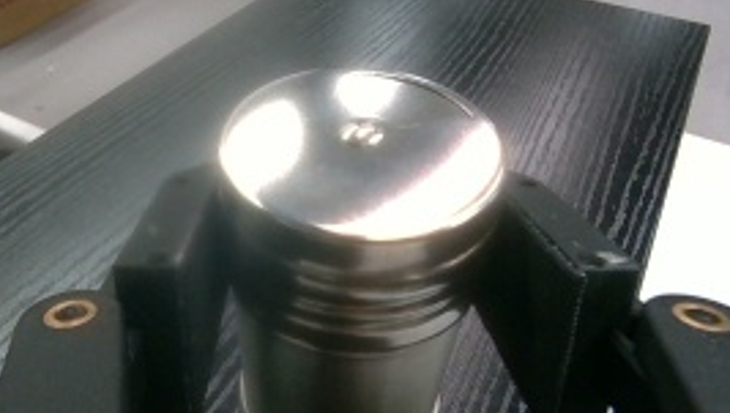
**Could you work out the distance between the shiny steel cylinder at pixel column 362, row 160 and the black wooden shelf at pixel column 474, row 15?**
My estimate is 248 mm.

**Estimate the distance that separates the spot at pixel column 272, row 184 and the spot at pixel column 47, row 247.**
approx 132 mm

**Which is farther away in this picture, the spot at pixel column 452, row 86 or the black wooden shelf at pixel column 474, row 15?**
Farther: the black wooden shelf at pixel column 474, row 15

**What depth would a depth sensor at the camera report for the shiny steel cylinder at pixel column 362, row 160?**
Estimated at 70 mm.

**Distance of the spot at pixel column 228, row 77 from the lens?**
242 mm.

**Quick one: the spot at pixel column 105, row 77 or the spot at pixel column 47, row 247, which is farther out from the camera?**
I'd go with the spot at pixel column 105, row 77.

